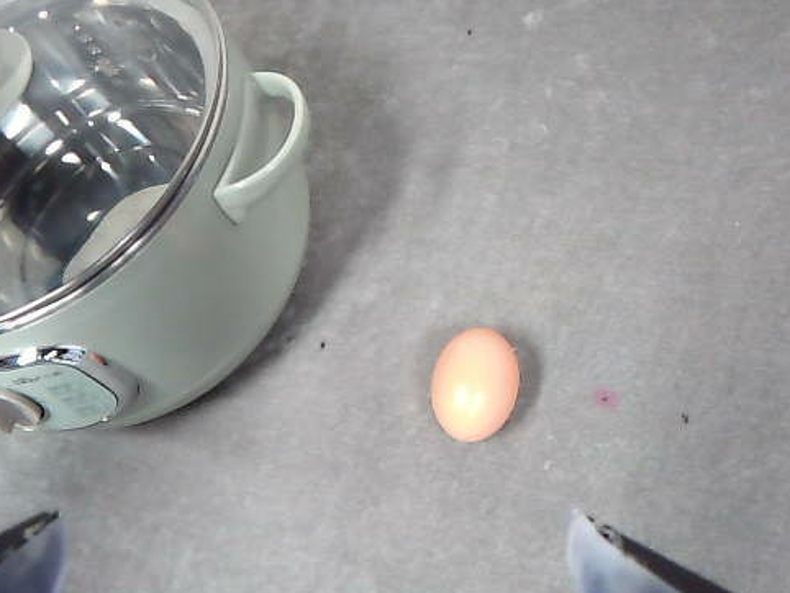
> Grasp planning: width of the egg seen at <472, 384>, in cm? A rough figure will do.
The egg seen at <472, 384>: about 4 cm.
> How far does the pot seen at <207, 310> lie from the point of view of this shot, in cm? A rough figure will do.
37 cm or so.
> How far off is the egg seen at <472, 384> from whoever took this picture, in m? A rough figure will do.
I'd say 0.36 m.
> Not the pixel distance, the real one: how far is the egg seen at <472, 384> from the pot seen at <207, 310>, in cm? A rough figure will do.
roughly 14 cm
